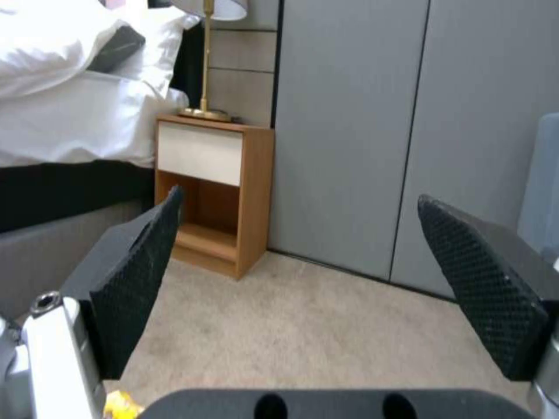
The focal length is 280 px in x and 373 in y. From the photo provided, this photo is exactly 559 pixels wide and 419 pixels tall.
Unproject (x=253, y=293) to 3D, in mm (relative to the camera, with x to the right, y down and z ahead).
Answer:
(-92, 214, 1003)

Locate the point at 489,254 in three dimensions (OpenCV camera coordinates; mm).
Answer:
(61, 9, 81)

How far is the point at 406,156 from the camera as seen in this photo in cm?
110.2

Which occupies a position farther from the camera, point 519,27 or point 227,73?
point 227,73

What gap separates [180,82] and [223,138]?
1.650 feet

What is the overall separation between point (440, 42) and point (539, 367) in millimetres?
1187

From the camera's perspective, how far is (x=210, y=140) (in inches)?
39.41

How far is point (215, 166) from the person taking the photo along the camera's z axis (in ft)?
3.32

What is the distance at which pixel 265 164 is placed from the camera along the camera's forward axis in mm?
1181

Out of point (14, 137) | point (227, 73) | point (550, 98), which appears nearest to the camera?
point (14, 137)

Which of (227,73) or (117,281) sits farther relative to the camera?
(227,73)

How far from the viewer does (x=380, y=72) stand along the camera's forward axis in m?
1.09

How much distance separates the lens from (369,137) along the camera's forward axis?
113.6cm

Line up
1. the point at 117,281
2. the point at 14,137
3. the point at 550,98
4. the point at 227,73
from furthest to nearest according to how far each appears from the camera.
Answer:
the point at 227,73
the point at 550,98
the point at 14,137
the point at 117,281

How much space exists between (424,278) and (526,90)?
1.981 feet

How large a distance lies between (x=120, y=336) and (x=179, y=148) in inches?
40.89

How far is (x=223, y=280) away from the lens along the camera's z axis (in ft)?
3.48

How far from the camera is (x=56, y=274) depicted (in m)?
0.84

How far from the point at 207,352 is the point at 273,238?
2.163 feet

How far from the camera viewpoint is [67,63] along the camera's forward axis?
2.435 feet

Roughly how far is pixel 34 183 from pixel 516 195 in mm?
1517

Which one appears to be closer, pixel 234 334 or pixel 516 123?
pixel 234 334

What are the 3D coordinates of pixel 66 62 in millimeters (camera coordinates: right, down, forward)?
(-562, -299, 739)
